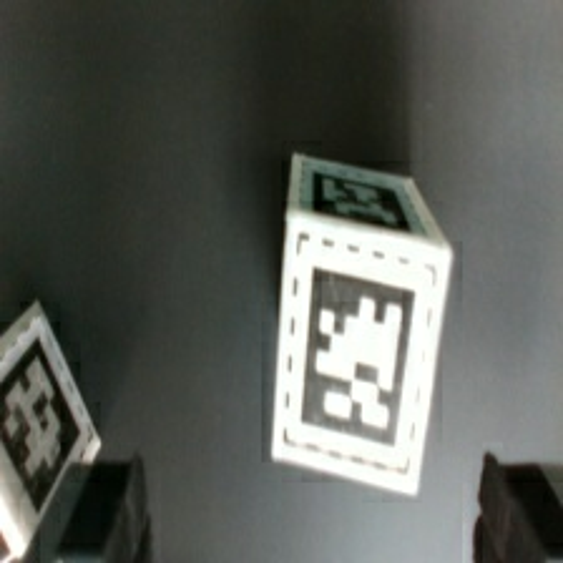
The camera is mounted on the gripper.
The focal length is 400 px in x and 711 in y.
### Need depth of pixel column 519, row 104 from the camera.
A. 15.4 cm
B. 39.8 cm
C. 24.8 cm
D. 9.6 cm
D

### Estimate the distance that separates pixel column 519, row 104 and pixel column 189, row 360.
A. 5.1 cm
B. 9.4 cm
B

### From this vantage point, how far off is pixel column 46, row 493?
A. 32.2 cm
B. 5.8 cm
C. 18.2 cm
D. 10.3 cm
D

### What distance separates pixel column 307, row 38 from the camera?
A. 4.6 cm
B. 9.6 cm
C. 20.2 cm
B

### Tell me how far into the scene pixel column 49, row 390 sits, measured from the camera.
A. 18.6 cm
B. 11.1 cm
B

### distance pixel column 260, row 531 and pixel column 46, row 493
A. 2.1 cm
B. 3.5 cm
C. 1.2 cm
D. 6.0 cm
D

